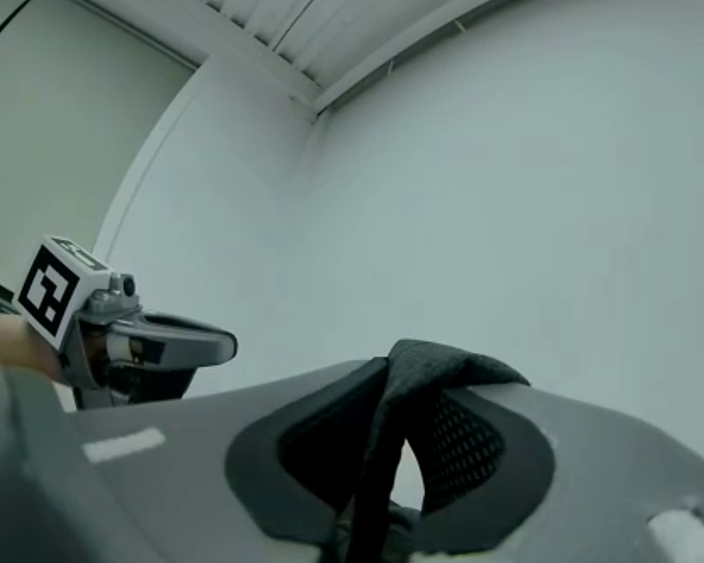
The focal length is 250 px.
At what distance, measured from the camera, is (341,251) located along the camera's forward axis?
3.642 feet

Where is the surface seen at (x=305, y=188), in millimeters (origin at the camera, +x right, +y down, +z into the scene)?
(-323, -609, 1641)

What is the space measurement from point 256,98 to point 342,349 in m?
1.810

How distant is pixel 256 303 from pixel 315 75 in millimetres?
1777

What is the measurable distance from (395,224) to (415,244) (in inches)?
5.61

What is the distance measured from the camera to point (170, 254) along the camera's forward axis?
1.384 meters

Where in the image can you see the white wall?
(667, 151)

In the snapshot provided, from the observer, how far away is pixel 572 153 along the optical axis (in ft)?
1.460

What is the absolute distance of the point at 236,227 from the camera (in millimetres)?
1590

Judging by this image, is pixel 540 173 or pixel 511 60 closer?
pixel 540 173

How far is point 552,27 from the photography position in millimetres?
497

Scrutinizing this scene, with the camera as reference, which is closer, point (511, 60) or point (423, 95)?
point (511, 60)

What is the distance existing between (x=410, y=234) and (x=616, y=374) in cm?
68.1

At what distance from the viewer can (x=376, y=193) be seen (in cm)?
103.2

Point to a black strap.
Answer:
(373,491)

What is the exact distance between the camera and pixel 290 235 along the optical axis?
1.576 m

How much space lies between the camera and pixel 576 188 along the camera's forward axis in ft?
1.421

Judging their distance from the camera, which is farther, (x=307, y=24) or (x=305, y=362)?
(x=307, y=24)

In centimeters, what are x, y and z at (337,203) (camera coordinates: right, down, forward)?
(-7.9, -38.6, 124.8)
